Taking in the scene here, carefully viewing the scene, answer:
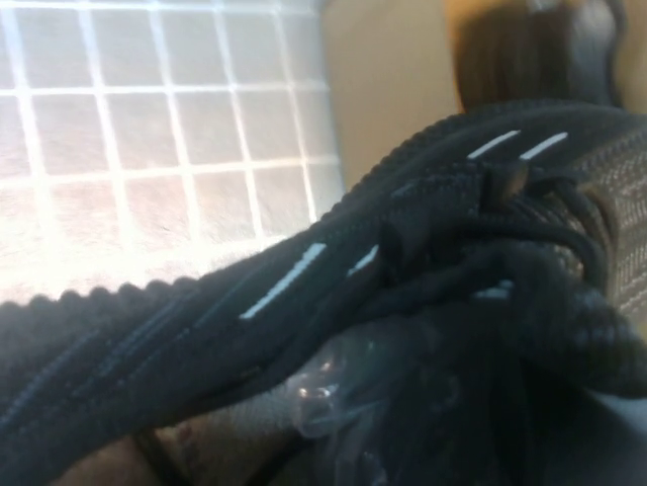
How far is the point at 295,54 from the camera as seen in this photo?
1.319 ft

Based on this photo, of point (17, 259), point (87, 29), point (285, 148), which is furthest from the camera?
point (285, 148)

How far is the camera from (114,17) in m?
0.353

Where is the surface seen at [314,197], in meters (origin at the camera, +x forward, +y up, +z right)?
(0.399, 0.034, 0.000)

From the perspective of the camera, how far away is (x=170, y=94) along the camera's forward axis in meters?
0.363

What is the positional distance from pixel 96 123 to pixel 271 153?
4.14 inches

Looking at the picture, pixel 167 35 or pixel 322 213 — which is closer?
pixel 167 35

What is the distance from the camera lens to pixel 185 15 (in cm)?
37.2

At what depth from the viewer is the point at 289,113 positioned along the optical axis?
0.396 meters

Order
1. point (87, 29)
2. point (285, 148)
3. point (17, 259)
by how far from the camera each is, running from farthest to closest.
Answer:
point (285, 148) > point (87, 29) > point (17, 259)

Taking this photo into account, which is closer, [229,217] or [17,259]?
[17,259]

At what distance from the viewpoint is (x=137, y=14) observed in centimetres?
35.9

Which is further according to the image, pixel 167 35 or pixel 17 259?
pixel 167 35

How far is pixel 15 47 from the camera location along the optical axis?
12.94 inches

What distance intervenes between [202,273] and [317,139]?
4.69 inches

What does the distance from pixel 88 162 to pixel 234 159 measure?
0.085m

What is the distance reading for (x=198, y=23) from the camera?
0.375m

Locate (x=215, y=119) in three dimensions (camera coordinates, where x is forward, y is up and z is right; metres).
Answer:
(0.374, 0.080, -0.061)

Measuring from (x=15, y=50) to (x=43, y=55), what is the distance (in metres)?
0.014

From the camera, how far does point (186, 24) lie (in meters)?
0.372

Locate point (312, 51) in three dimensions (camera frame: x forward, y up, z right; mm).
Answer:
(408, 133, -1)

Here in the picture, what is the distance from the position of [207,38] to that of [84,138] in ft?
0.325
